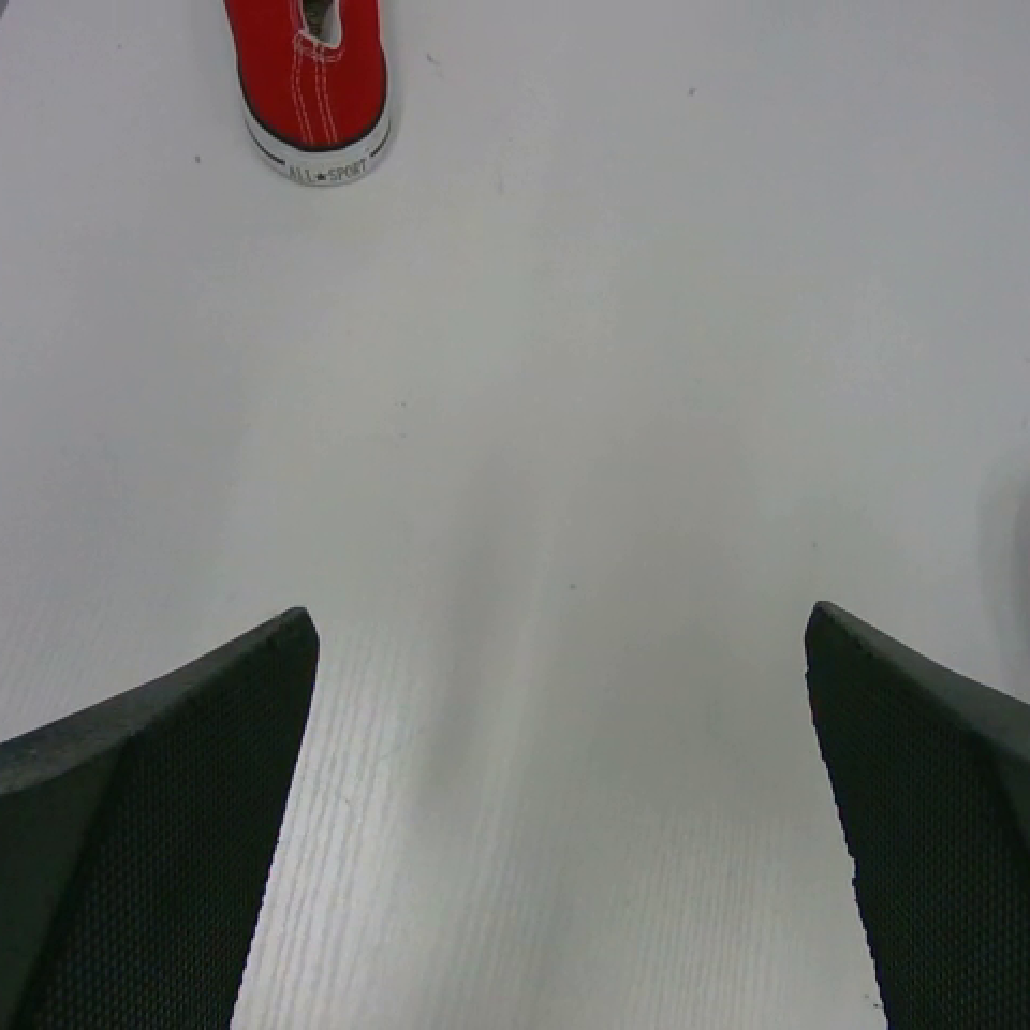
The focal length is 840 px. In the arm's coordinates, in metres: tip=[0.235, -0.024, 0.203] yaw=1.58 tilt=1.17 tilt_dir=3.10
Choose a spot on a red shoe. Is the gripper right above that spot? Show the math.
Red shoe: at (310, 54)
Going straight down, the gripper lands at: (498, 702)
Gap right in the image ≈ -0.081 m
Gap up in the image ≈ 0.242 m
Image right, in the arm's axes = (cos(yaw), sin(yaw)) = (cos(1.58), sin(1.58)) = (-0.009, 1.000)
Image up, in the arm's axes = (-sin(yaw), cos(yaw)) = (-1.000, -0.009)
Move = gap right · image right + gap up · image up = -0.081 · (-0.009, 1.000) + 0.242 · (-1.000, -0.009) = (-0.241, -0.083) m
New position = tip + move = (0.235, -0.024) + (-0.241, -0.083) = (-0.006, -0.107) m
Length of the move = √((-0.241)² + (-0.083)²) = 0.255 m
Lined up (within 0.02 m)? 0.255 ≥ 0.02, so no
